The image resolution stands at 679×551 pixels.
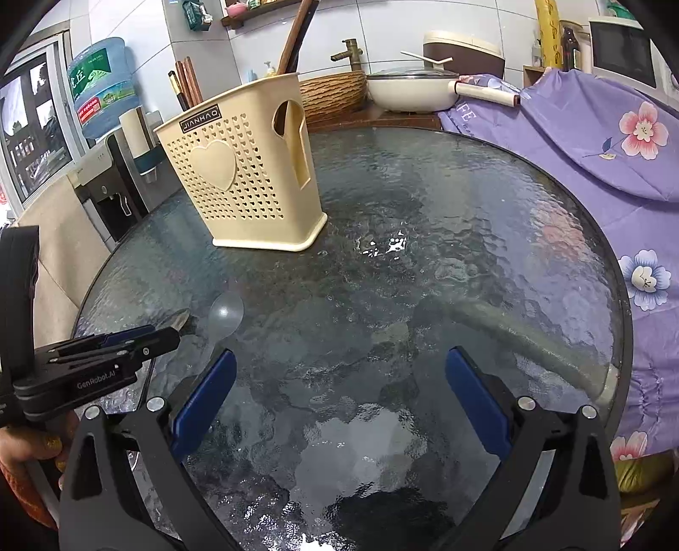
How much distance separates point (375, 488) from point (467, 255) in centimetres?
18.7

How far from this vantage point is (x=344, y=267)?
220 mm

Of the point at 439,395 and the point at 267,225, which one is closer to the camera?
the point at 439,395

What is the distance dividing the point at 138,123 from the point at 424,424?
96.2 cm

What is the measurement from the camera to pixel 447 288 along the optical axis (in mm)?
184

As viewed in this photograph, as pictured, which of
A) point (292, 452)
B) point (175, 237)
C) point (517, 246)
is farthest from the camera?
point (175, 237)

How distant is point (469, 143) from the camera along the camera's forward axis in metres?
0.405

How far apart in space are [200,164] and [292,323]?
16.4 cm

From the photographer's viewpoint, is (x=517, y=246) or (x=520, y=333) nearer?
(x=520, y=333)

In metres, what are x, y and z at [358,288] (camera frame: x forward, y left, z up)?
(0.201, -0.015, -0.011)

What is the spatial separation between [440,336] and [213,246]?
0.864 feet

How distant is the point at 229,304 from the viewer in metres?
0.213

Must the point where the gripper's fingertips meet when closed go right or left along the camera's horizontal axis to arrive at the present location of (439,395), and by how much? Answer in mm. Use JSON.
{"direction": "right", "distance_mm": 56}

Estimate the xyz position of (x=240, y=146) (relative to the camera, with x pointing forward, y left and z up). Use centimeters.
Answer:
(17.5, 7.6, 9.8)

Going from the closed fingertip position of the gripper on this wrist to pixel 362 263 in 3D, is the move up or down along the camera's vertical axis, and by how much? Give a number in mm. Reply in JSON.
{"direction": "up", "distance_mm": 45}

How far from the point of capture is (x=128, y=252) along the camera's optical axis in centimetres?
34.8

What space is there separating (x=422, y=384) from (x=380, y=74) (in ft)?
2.446

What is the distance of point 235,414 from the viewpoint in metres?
0.141

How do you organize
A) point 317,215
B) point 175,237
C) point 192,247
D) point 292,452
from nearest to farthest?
point 292,452
point 317,215
point 192,247
point 175,237

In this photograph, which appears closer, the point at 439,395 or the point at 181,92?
the point at 439,395

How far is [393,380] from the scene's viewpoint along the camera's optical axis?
5.63 inches

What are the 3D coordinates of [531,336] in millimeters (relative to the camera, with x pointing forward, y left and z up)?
(139, -130, -43)

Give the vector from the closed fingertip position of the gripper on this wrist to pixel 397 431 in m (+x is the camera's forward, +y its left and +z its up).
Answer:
(-0.009, -0.030, -0.049)

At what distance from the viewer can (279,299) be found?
0.680 feet

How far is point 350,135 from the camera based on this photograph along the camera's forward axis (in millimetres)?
528

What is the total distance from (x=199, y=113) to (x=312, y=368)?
0.211m

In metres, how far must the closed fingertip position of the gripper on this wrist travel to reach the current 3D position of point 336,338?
0.043
